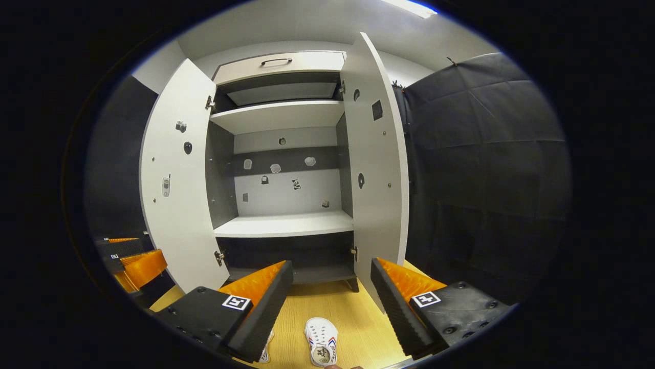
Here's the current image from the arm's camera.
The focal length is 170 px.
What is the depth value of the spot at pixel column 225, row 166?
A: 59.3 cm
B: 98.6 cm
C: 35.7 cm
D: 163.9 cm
A
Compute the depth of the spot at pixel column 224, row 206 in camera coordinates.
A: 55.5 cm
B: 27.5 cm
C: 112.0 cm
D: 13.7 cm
A
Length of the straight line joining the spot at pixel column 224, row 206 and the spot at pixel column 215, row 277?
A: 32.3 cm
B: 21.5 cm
A
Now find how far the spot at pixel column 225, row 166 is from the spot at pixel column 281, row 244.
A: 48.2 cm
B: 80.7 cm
A
